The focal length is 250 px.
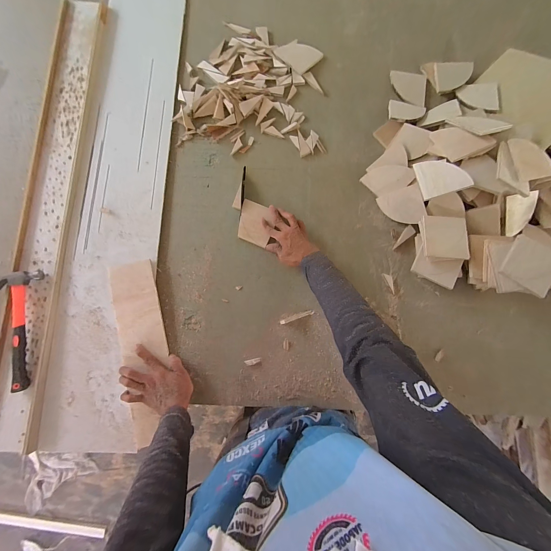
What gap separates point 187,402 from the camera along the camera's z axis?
21.23 inches

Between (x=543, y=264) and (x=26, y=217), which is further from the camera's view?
(x=26, y=217)

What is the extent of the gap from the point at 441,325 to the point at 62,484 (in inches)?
70.55

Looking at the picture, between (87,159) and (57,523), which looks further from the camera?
(57,523)

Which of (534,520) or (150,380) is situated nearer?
(534,520)

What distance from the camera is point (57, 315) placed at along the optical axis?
0.577 m

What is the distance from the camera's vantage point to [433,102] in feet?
2.253

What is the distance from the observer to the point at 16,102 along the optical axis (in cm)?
66.0

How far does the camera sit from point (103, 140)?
64.4 centimetres

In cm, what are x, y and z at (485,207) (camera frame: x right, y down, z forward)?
(48.9, -15.8, 57.8)

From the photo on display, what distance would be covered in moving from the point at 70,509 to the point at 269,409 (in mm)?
1421

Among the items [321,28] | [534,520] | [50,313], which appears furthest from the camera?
[321,28]

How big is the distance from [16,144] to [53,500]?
5.149 ft

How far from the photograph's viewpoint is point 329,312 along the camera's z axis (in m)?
0.463

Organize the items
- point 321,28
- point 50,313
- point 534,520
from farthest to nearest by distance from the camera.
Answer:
point 321,28 > point 50,313 > point 534,520

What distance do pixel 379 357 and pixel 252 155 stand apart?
573 millimetres

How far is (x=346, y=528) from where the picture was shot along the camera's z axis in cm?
21.4

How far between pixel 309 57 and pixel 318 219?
0.464 metres

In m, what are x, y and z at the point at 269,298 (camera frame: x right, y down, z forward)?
(-0.015, 0.057, 0.615)

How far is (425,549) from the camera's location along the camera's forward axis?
0.568 ft

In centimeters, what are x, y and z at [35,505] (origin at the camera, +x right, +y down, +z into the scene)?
(-115.7, 111.0, 119.4)

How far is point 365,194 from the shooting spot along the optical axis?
25.51 inches

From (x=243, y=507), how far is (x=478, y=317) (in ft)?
2.083
